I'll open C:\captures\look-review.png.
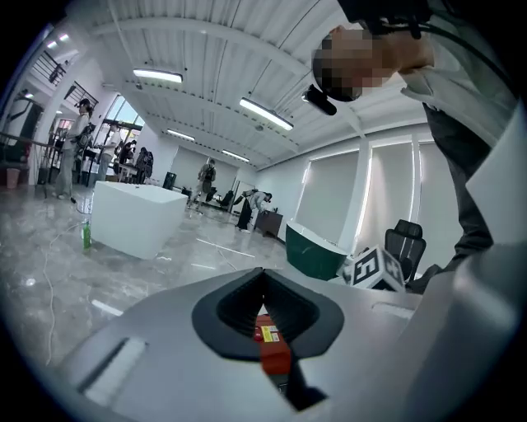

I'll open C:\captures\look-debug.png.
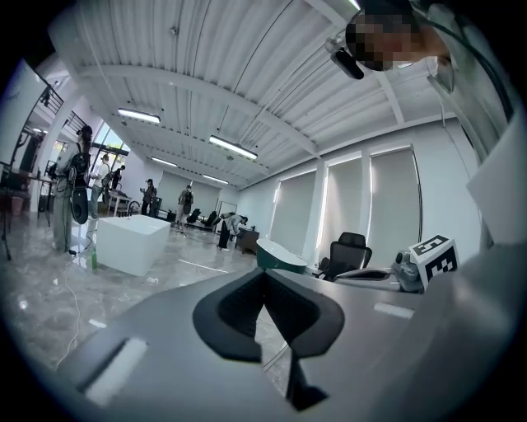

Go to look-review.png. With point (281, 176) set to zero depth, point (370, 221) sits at -2.68 meters.
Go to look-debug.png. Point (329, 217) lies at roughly 2.25 meters from the camera.
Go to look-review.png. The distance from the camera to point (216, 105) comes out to 2.45 meters.
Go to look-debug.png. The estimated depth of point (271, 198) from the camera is 4.10 meters.
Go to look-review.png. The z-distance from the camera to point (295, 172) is 3.80 meters.
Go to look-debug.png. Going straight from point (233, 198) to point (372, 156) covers 4.58 meters.
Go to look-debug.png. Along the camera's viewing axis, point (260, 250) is 2.43 meters out.
